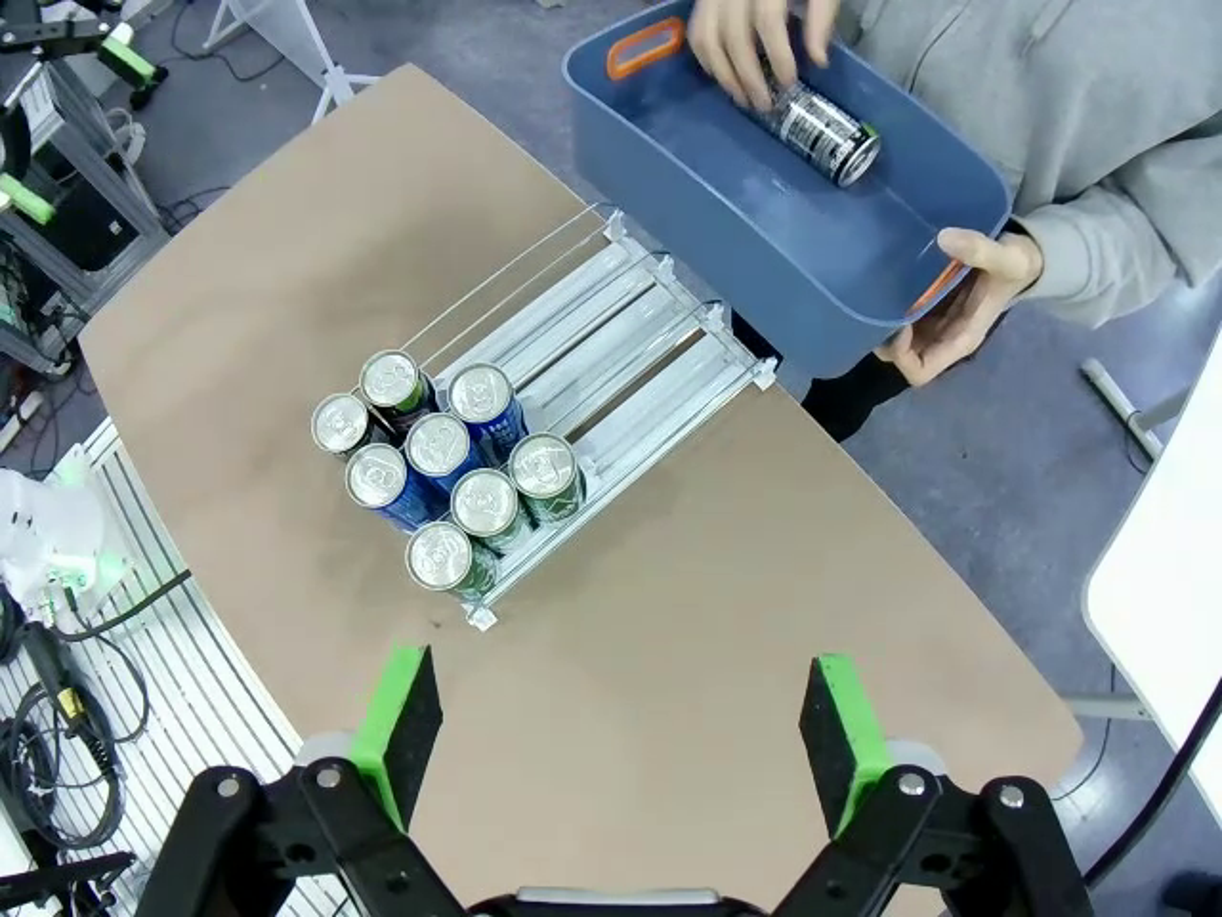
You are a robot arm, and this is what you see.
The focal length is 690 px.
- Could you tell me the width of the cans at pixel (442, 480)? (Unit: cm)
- 4.9 cm
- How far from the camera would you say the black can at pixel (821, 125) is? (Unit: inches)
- 17.9 in
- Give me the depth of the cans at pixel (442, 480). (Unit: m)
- 0.521 m
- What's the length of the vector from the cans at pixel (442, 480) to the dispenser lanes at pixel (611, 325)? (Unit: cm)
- 26.6 cm
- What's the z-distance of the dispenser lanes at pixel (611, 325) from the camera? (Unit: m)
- 0.690 m
